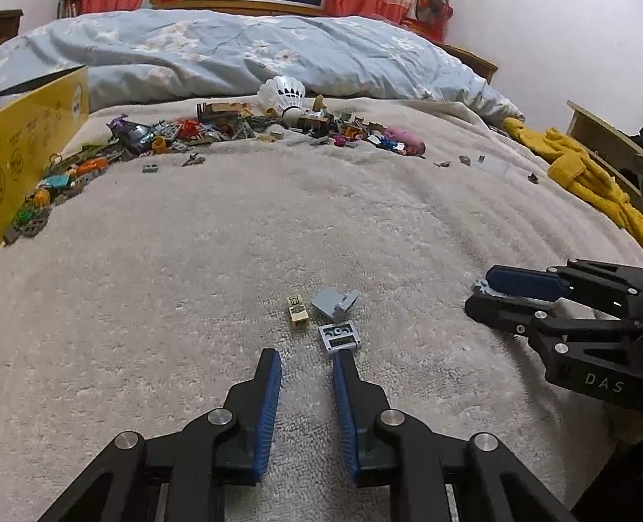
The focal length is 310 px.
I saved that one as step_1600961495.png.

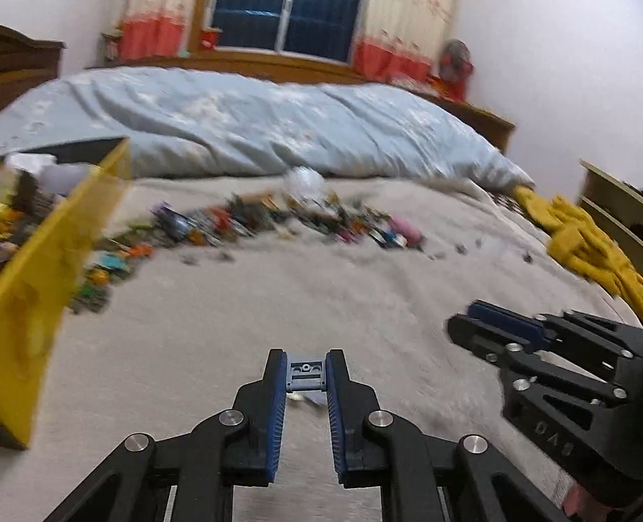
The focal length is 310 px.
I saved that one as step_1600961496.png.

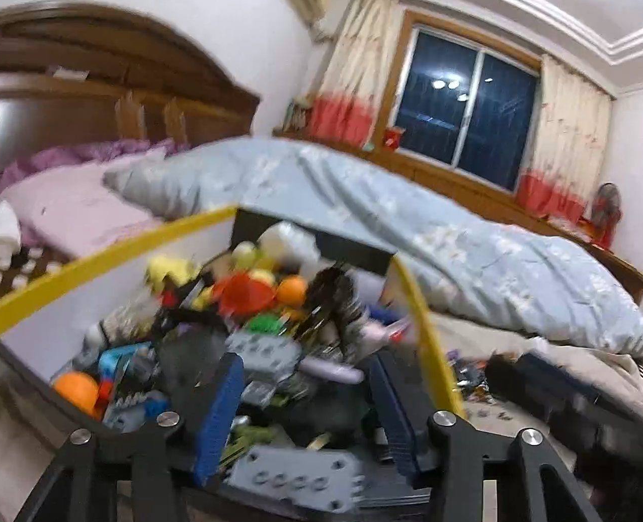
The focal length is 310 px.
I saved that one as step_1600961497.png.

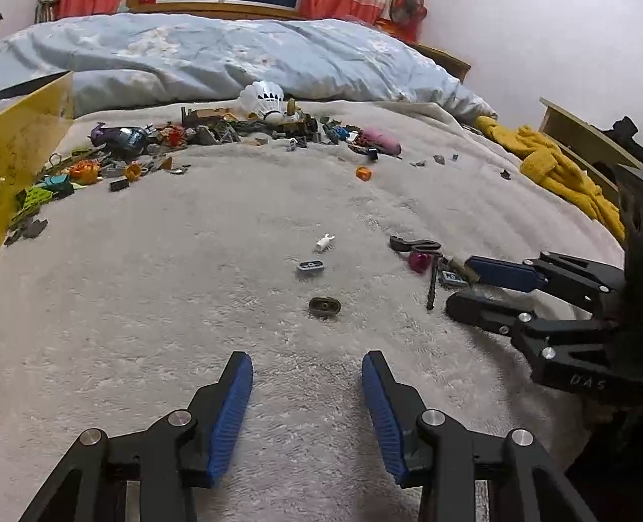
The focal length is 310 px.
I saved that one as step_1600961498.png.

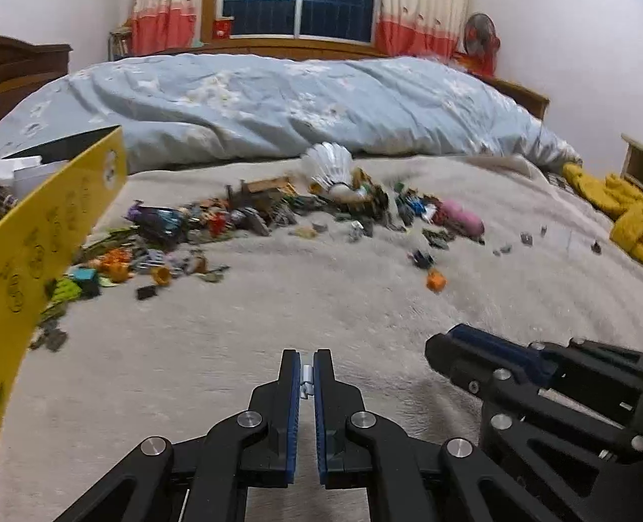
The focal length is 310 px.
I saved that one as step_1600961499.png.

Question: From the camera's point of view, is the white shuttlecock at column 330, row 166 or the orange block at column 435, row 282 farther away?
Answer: white shuttlecock

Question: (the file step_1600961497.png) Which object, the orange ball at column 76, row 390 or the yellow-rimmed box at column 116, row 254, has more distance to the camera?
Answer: yellow-rimmed box

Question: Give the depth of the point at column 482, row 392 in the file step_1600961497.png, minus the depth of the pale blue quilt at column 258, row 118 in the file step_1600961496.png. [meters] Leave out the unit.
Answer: -0.281

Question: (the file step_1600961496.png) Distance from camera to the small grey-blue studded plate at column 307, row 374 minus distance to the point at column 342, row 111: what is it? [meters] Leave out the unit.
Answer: -0.611

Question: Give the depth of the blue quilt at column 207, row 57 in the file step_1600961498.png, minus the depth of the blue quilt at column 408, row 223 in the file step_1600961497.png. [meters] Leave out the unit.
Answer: -0.285

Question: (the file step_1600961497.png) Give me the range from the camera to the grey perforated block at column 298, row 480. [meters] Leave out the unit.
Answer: 0.122

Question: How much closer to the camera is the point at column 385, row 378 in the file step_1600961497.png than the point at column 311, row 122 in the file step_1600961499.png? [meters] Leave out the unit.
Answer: 0.382

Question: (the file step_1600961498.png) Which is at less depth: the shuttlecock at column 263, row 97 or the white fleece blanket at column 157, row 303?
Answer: white fleece blanket

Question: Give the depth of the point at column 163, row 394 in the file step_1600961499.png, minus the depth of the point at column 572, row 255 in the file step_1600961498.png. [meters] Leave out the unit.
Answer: -0.146

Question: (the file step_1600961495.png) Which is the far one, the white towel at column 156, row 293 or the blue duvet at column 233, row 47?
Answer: blue duvet

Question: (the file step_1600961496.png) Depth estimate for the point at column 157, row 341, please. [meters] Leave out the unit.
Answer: 0.207

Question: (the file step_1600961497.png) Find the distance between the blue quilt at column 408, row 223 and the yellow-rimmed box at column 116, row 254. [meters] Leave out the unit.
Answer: 0.647

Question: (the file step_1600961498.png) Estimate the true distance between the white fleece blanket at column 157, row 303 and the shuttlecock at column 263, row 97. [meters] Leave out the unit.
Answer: 0.345

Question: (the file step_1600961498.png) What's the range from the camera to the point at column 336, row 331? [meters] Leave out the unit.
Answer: 0.145

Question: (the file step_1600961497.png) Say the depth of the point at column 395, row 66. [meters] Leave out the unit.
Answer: 2.376

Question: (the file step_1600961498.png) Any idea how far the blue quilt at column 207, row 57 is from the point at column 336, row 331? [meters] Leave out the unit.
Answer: 0.568

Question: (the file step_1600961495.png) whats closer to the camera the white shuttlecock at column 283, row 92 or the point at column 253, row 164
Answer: point at column 253, row 164

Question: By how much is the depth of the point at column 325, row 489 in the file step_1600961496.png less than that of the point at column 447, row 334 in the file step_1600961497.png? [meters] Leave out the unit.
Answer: 0.348

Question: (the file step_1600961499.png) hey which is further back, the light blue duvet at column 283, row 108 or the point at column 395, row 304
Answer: light blue duvet at column 283, row 108

